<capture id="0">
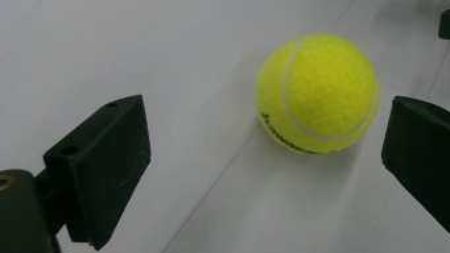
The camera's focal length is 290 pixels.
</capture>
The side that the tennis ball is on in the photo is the right.
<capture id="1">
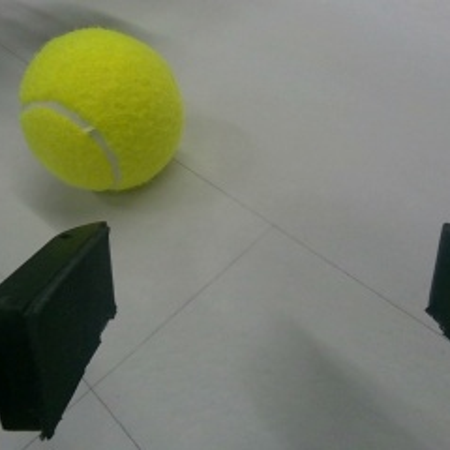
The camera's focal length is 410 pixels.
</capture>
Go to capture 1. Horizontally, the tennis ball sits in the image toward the left.
